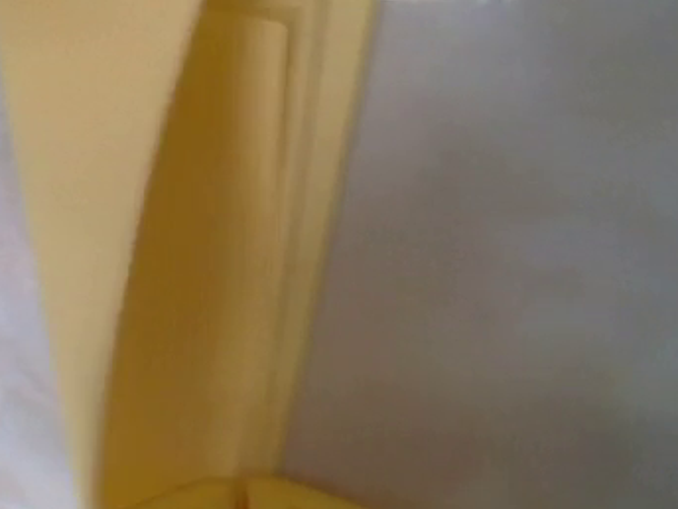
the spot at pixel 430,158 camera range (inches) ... 3.0
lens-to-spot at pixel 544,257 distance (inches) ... 3.0
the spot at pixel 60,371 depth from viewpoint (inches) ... 4.0
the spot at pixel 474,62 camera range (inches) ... 2.8
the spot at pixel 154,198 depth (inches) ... 3.4
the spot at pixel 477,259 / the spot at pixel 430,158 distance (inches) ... 0.4
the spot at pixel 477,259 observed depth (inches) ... 3.0
